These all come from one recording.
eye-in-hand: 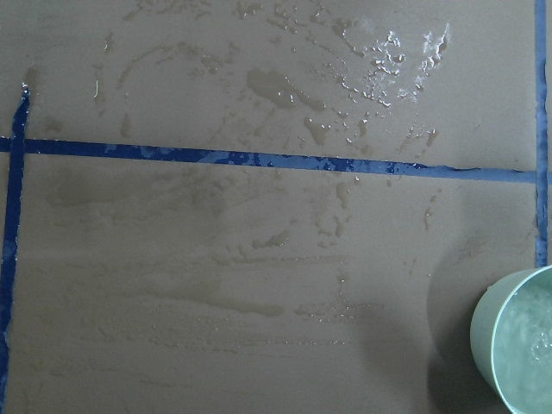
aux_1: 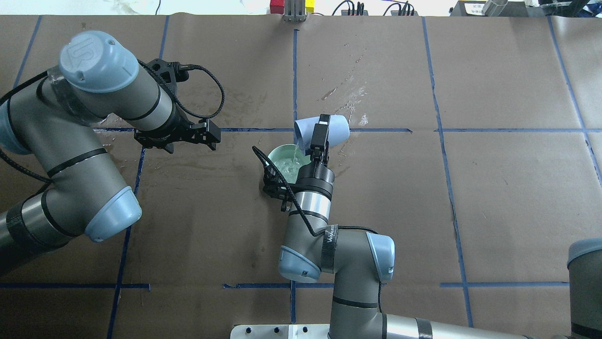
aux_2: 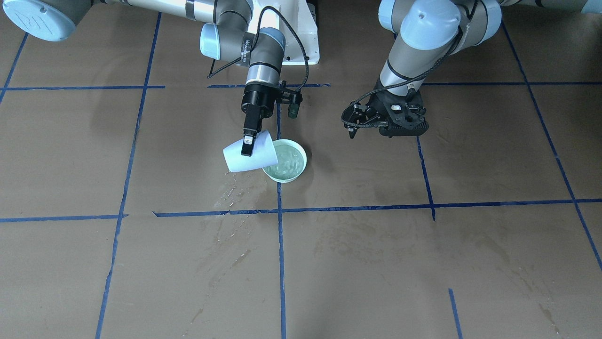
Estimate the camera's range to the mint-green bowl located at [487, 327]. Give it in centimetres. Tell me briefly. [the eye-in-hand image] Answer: Estimated at 27.3 centimetres.
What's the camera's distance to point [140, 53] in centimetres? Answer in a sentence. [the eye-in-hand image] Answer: It's roughly 29.2 centimetres from the lens.
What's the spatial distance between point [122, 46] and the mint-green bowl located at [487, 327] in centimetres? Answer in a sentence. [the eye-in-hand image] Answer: It comes to 32.4 centimetres.
